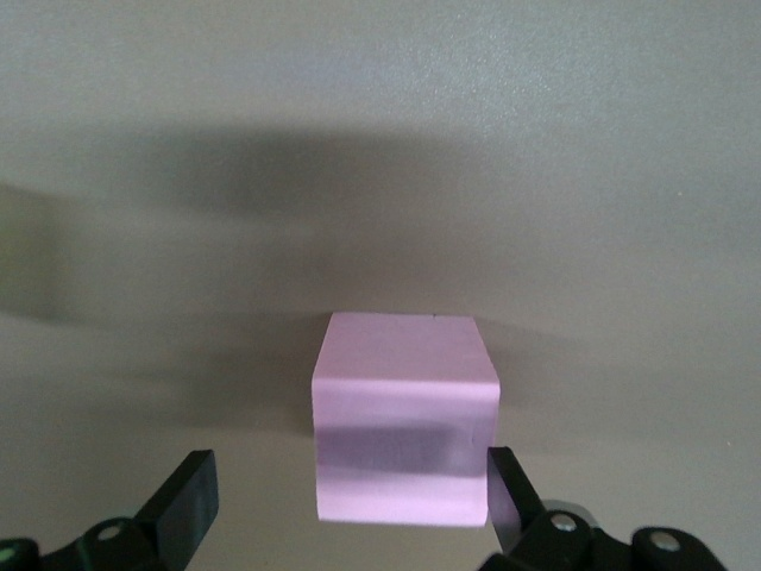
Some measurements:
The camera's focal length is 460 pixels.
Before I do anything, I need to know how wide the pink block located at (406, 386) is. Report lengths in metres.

0.061

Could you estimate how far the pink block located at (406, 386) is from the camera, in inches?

6.0

